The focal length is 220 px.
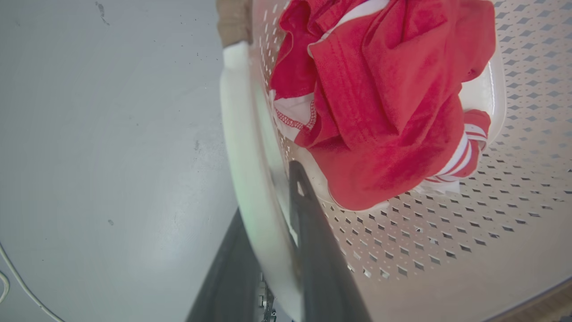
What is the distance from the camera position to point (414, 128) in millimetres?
162
